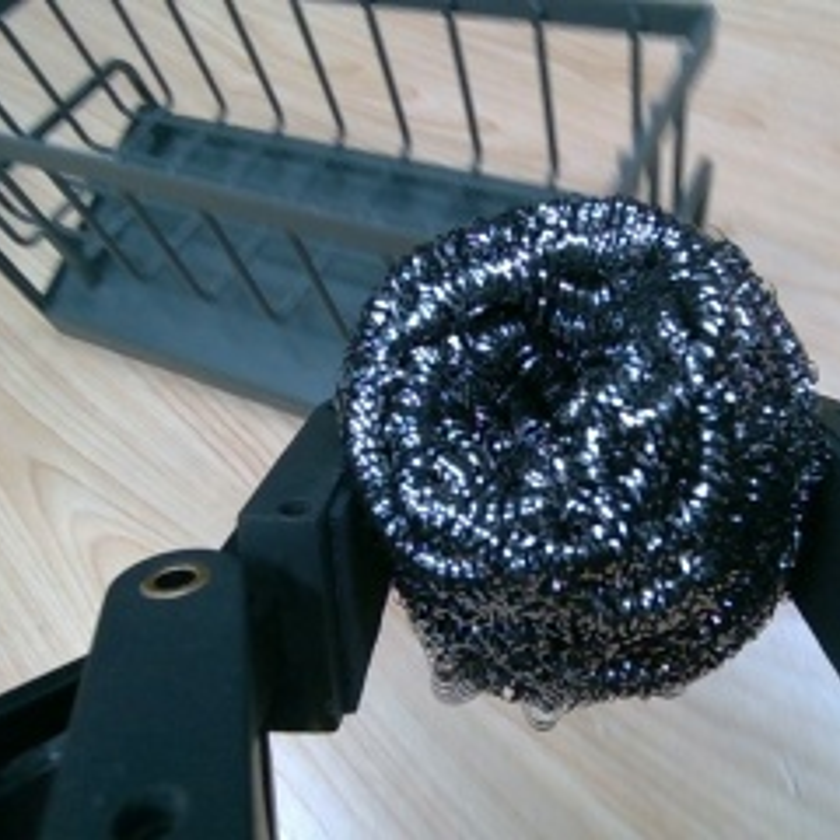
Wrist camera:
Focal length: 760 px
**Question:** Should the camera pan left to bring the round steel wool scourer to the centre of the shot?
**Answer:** no

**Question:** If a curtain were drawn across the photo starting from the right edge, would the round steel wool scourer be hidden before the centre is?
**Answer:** yes

